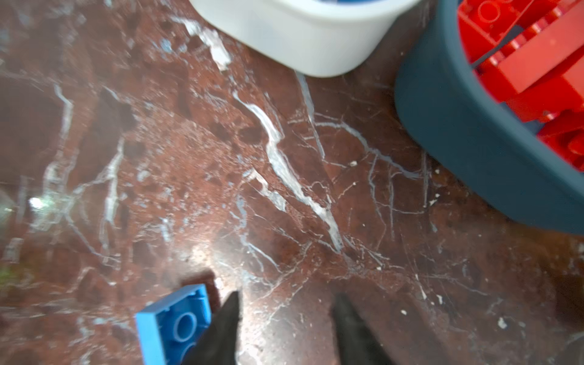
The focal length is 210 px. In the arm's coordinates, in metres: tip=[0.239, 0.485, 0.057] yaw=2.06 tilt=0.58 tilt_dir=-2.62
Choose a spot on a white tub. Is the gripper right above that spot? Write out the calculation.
White tub: at (319, 37)
Going straight down, the gripper lands at: (283, 271)
Error right in the picture ≈ 0.020 m
Error up in the picture ≈ 0.118 m
Picture right, in the arm's axes = (cos(yaw), sin(yaw)) = (cos(2.06), sin(2.06)) = (-0.470, 0.883)
Picture up, in the arm's axes = (-sin(yaw), cos(yaw)) = (-0.883, -0.470)
Move = error right × picture right + error up × picture up = 0.020 × (-0.470, 0.883) + 0.118 × (-0.883, -0.470) = (-0.114, -0.038) m
New position = tip + move = (0.239, 0.485) + (-0.114, -0.038) = (0.125, 0.447) m
Distance to move = √((-0.114)² + (-0.038)²) = 0.120 m
Lined up (within 0.02 m)? 0.120 ≥ 0.02, so no
